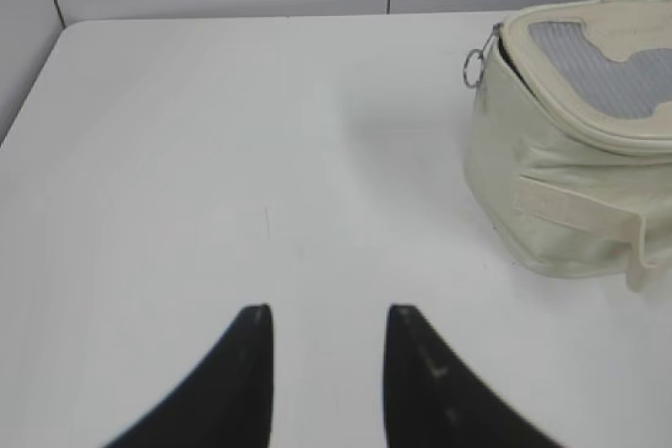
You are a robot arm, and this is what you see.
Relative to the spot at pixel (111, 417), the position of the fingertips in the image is higher.
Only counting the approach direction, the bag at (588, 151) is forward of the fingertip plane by 0.26 meters.
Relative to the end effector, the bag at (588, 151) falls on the right.
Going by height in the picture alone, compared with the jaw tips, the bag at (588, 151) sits higher.
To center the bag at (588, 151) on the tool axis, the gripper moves 0.16 meters right and 0.04 meters down.
